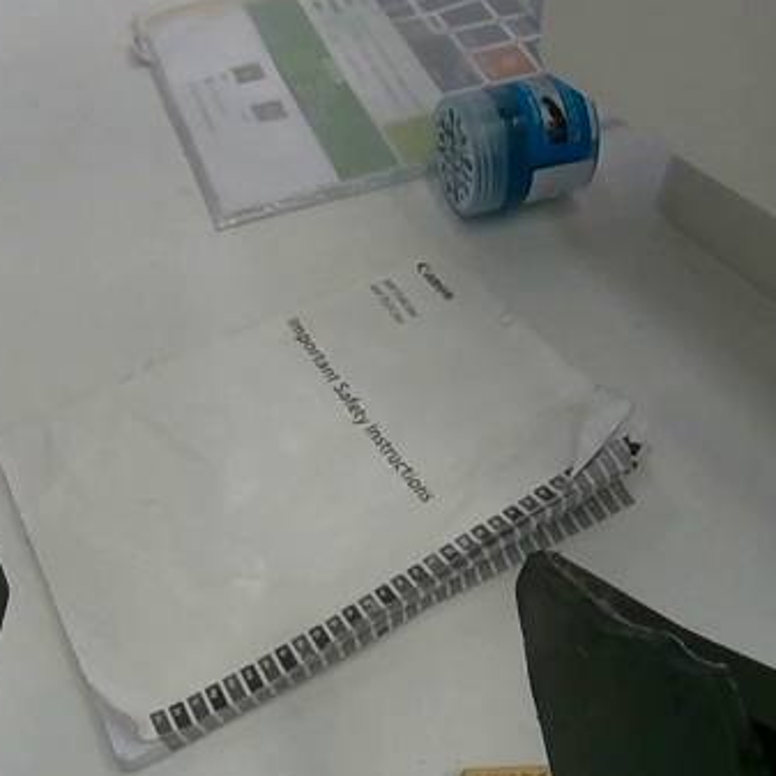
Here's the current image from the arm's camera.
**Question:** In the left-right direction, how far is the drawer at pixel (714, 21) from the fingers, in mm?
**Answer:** Right: 131 mm

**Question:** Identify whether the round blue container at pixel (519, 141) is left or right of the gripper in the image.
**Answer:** Right

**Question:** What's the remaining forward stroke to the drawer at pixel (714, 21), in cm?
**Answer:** ~19.6 cm

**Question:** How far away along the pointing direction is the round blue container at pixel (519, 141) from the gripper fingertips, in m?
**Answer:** ~0.344 m

